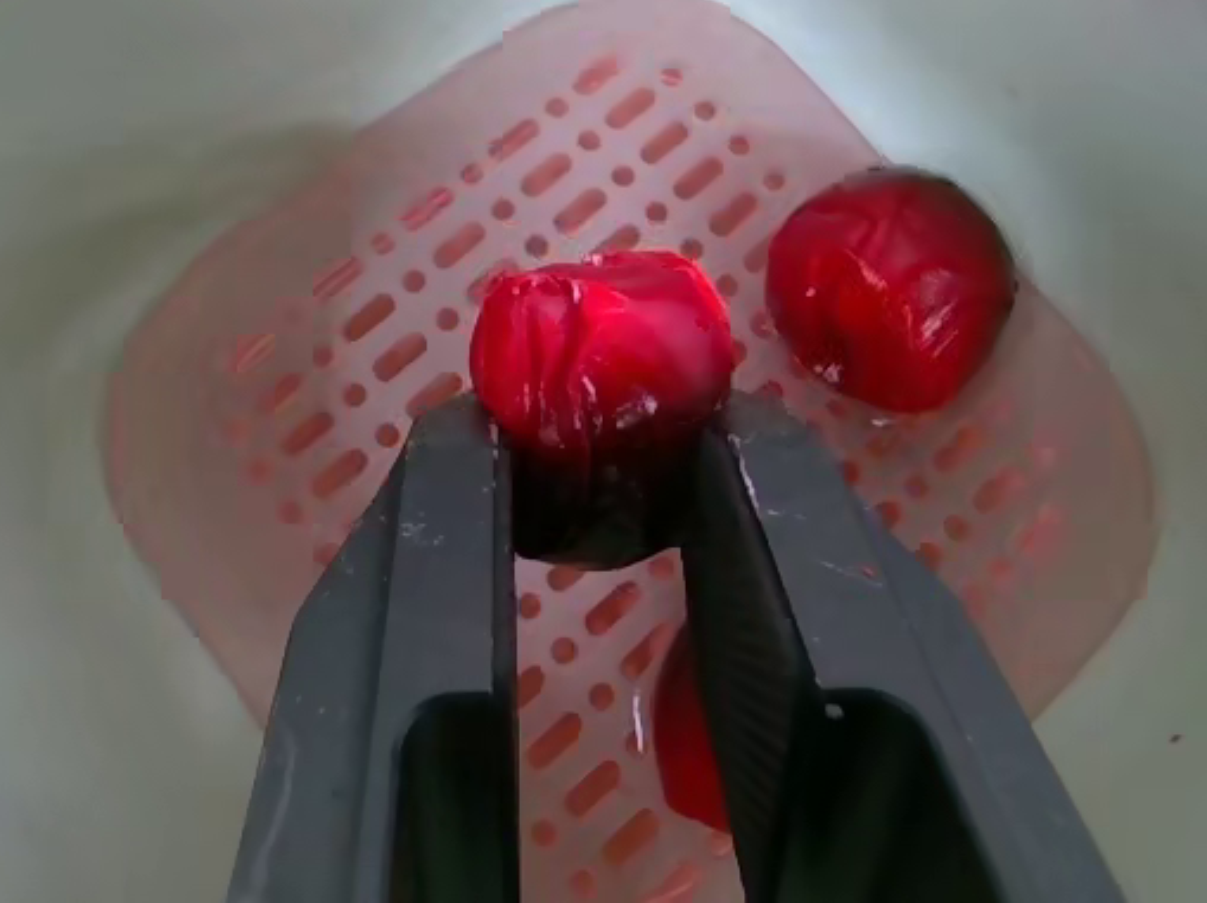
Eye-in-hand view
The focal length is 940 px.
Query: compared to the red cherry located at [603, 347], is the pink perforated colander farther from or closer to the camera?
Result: farther
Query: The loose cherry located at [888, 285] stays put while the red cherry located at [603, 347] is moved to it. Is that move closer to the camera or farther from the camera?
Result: farther
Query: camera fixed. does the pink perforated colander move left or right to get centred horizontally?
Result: right
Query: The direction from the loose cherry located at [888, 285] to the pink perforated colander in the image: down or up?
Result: down
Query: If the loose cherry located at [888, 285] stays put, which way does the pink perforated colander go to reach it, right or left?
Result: right
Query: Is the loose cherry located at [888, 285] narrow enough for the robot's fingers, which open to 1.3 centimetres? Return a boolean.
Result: False
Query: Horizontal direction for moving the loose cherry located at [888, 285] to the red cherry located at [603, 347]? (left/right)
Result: left
